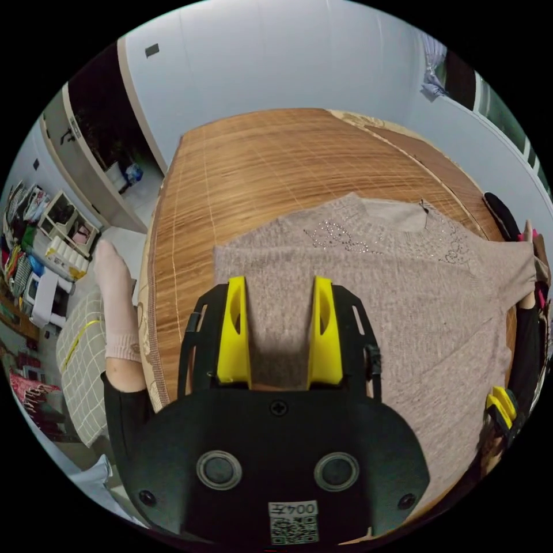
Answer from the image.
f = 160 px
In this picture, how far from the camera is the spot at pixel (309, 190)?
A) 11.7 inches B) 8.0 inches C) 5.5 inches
A) 11.7 inches
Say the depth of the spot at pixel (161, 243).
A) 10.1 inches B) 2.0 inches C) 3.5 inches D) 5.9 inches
A) 10.1 inches
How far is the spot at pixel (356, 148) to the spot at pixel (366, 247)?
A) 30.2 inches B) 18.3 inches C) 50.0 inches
B) 18.3 inches
